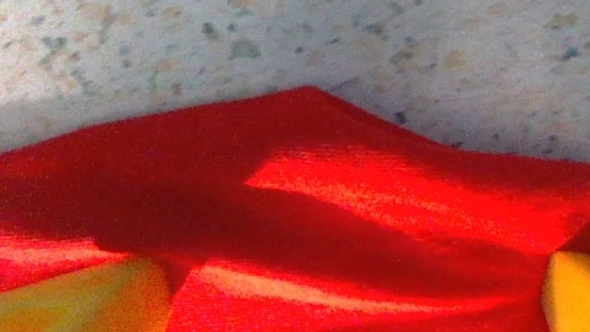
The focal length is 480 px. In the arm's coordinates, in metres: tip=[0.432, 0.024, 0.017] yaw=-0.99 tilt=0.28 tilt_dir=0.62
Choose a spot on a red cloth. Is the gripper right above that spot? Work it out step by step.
Red cloth: at (344, 250)
Where the gripper would land: (357, 277)
Offset right in the picture ≈ -0.002 m
Offset up in the picture ≈ 0.006 m
Picture right, in the arm's axes = (cos(yaw), sin(yaw)) = (cos(-0.99), sin(-0.99)) = (0.549, -0.836)
Picture up, in the arm's axes = (-sin(yaw), cos(yaw)) = (0.836, 0.549)
Move = offset right × picture right + offset up × picture up = -0.002 × (0.549, -0.836) + 0.006 × (0.836, 0.549) = (0.004, 0.005) m
New position = tip + move = (0.432, 0.024) + (0.004, 0.005) = (0.436, 0.029) m
Distance to move = √(0.004² + 0.005²) = 0.006 m
Lined up (within 0.02 m)? 0.006 < 0.02, so yes
